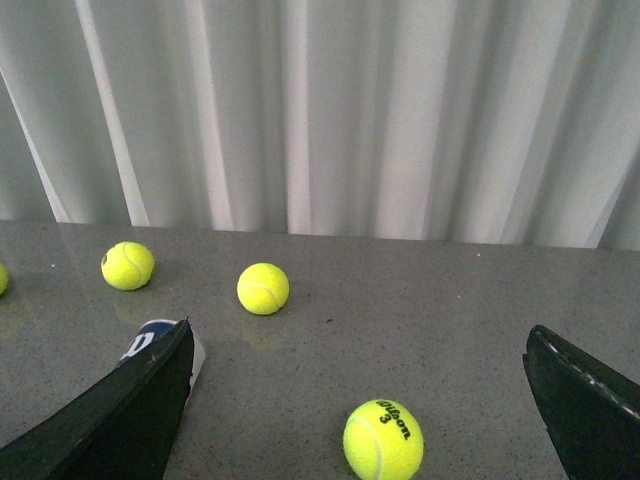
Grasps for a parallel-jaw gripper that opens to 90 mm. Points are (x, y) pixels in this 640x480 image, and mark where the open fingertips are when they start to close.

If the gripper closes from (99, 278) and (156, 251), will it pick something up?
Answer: Yes

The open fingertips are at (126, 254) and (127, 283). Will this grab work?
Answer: Yes

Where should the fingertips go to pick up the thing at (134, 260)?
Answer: [[95, 269], [158, 264]]

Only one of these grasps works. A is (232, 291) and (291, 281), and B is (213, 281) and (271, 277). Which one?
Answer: A

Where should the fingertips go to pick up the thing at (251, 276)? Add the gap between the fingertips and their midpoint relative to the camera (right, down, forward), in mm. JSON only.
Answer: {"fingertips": [[233, 293], [293, 289]], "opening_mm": 80, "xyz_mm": [-75, 62, 530]}

